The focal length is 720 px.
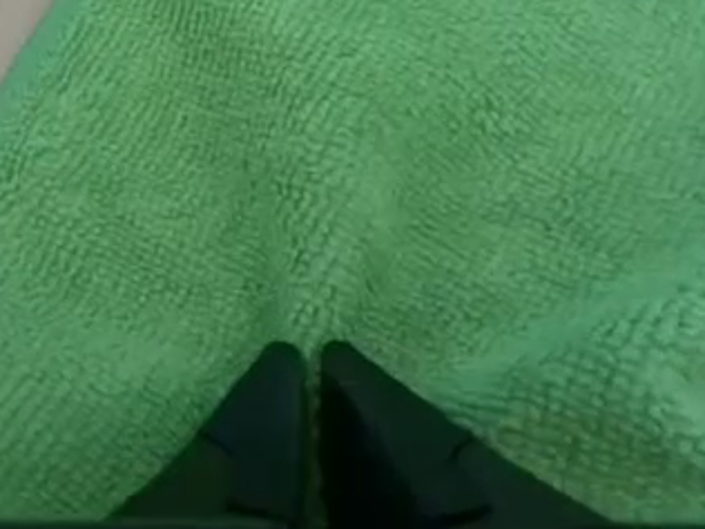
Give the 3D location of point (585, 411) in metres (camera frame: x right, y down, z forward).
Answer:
(0.031, 0.020, 0.103)

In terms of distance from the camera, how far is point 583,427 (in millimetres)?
103

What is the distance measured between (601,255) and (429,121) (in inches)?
1.32

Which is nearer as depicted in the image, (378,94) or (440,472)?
(440,472)

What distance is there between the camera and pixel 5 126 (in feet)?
0.381

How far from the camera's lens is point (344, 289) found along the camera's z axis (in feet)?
0.365

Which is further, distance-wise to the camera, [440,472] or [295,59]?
[295,59]

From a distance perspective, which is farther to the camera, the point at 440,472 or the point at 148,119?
the point at 148,119

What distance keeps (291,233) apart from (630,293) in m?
0.050

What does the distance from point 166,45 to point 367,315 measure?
5.9 centimetres

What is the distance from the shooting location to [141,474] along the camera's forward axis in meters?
0.103

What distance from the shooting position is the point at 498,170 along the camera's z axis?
0.120m

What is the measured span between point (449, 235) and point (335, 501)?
0.047 meters

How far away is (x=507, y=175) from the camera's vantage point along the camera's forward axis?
119 mm

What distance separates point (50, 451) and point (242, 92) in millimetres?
65

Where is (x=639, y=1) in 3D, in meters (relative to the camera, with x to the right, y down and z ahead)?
(0.047, -0.044, 0.129)

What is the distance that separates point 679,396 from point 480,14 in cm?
6.8

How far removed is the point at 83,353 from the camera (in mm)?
107

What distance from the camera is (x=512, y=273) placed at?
0.377 ft

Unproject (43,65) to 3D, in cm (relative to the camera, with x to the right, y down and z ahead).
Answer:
(-5.4, -3.5, 12.0)

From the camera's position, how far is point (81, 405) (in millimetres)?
104
